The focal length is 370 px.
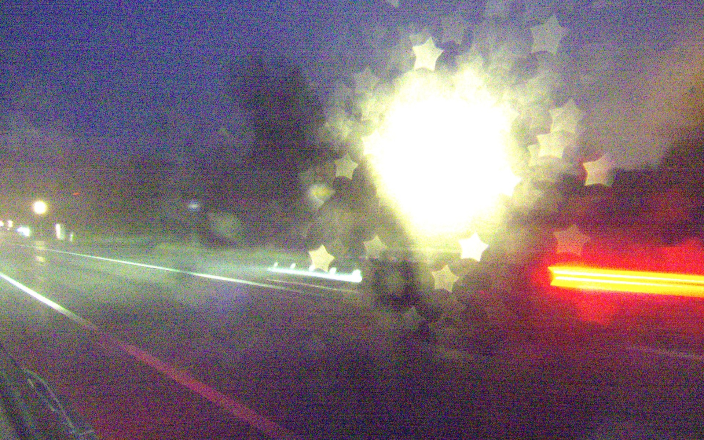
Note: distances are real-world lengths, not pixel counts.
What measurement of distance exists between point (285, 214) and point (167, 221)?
12.5 metres

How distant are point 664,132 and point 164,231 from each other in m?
49.7

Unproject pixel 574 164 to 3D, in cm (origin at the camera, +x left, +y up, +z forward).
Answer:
(-4206, 983, 6749)

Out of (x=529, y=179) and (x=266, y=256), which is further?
(x=529, y=179)

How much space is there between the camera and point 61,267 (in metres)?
14.1

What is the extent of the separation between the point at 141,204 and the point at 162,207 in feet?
21.0

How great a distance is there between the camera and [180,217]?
38656 millimetres

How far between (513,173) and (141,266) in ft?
196

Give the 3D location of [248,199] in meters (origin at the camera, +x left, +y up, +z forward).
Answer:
(10.99, 2.08, 40.97)

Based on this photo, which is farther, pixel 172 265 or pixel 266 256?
pixel 266 256

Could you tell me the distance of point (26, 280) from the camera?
34.8 ft

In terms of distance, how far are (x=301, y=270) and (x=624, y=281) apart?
34.4 feet

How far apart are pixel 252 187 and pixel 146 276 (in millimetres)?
30647

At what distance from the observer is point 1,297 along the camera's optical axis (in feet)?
26.2

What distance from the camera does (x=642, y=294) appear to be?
102 inches

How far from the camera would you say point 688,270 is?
2434 mm

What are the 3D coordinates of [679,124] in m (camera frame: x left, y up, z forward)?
(-29.53, 8.17, 32.47)

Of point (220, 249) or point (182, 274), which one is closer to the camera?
point (182, 274)

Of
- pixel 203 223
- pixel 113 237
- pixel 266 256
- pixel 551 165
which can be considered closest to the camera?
pixel 266 256

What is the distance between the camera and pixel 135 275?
11526 mm

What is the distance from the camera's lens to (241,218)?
1450 inches

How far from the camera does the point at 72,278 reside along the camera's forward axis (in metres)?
11.0

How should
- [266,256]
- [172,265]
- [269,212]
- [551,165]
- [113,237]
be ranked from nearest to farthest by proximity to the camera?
[172,265] → [266,256] → [269,212] → [113,237] → [551,165]
